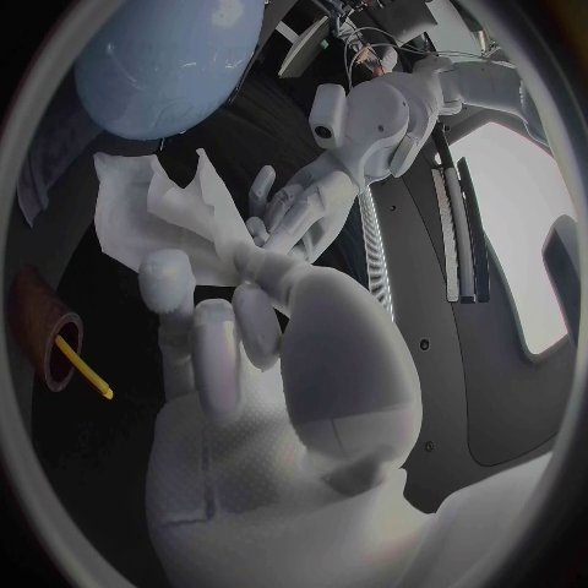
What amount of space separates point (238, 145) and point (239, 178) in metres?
0.256

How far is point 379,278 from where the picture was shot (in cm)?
161.7

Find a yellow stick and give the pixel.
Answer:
(82,371)

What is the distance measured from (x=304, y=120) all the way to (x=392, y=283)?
76.85 inches

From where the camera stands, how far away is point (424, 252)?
1.274 meters

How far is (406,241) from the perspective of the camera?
1.480 m

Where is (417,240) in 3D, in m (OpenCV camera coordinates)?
(1.320, -0.441, 1.371)

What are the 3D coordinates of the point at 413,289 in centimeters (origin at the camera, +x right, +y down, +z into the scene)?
(116.0, -3.2, 128.7)

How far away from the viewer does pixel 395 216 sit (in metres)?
1.690

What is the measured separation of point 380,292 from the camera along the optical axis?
155.5 centimetres

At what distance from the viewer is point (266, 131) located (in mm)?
1101

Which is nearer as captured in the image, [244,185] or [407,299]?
[244,185]

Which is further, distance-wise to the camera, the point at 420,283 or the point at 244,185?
the point at 420,283

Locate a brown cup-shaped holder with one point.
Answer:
(38, 324)

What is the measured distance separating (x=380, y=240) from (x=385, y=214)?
336mm

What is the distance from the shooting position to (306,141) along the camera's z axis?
5.059 feet

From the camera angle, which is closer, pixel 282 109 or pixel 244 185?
pixel 244 185

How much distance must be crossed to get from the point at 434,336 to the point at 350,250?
99.2 cm

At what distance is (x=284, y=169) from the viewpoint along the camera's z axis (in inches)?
43.48

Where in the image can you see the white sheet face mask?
(153, 214)
